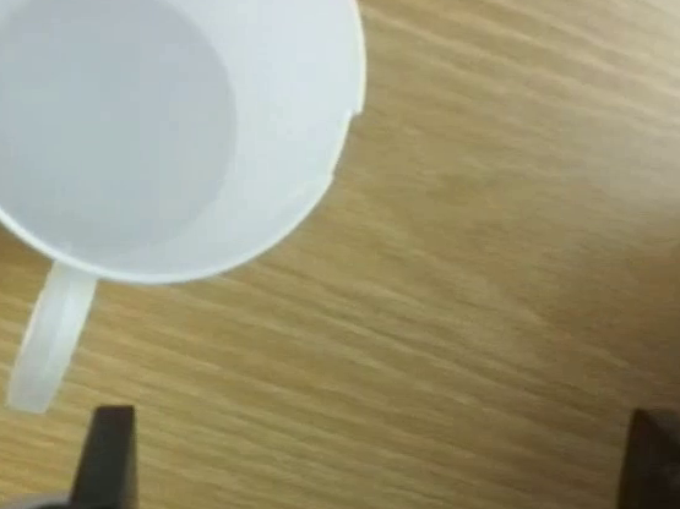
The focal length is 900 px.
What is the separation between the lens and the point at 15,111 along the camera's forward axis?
20.9cm

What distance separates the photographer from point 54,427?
0.707ft

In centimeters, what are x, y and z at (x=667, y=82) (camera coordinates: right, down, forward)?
(9.1, -4.8, 27.4)

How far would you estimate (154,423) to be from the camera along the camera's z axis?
0.735 ft

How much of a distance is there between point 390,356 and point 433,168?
52mm

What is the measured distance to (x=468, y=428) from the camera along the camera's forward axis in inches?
10.04

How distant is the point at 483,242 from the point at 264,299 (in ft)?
0.21

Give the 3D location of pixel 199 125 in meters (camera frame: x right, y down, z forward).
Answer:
(-0.034, -0.031, 0.219)

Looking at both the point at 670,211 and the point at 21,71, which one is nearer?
the point at 21,71

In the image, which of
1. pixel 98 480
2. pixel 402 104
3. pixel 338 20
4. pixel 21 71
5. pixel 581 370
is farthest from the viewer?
pixel 581 370

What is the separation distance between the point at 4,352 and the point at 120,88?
0.231ft

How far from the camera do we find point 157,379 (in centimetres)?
22.4

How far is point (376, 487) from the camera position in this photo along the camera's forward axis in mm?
246

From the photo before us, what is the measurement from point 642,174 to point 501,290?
0.05 metres

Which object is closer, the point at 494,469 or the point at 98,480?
the point at 98,480

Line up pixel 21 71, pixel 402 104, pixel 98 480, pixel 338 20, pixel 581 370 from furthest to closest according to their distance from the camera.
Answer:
pixel 581 370, pixel 402 104, pixel 21 71, pixel 338 20, pixel 98 480

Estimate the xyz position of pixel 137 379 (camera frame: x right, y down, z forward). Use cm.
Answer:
(-5.1, 3.2, 22.2)

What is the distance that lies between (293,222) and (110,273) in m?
0.03

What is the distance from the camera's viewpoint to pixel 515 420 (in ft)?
0.85

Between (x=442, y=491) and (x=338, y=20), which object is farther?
(x=442, y=491)

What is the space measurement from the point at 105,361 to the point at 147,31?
0.08 meters

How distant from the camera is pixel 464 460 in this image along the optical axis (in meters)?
0.26

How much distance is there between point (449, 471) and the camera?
253 mm
